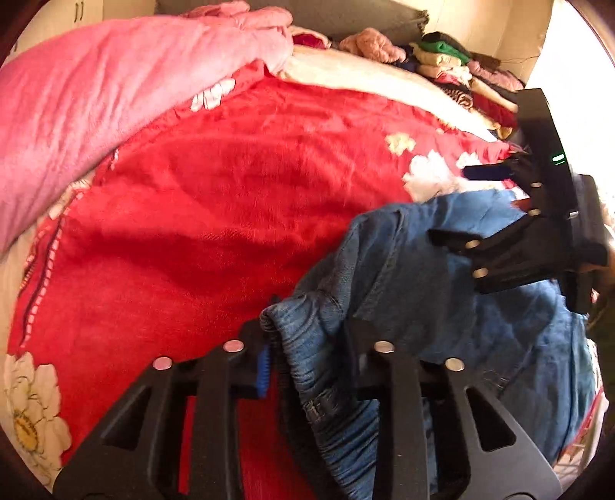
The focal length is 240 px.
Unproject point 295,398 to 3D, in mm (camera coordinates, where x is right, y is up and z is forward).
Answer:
(-5, -69, 91)

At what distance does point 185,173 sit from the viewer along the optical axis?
6.11 inches

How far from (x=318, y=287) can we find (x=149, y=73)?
30.7 centimetres

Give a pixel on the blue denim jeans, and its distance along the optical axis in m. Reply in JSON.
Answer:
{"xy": [442, 308], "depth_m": 0.134}

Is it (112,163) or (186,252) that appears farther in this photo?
(112,163)

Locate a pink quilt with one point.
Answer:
(115, 89)

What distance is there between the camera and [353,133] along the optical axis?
0.207 m

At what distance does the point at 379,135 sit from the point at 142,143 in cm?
26.6

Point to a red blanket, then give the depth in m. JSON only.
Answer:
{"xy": [215, 200], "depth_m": 0.153}

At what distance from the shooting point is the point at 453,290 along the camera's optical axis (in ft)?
0.469

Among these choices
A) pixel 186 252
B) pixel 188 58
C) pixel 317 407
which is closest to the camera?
pixel 317 407

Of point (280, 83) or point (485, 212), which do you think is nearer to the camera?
point (485, 212)

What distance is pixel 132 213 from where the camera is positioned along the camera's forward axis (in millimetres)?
125

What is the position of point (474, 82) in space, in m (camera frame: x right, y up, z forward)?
(1.178, 1.147, 1.051)

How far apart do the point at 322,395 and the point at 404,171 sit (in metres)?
0.210

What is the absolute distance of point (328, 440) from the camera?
0.077 m

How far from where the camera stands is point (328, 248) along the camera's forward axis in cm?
15.4

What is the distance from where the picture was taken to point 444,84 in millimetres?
1112

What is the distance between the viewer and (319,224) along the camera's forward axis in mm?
163

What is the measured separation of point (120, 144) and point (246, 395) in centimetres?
29.0
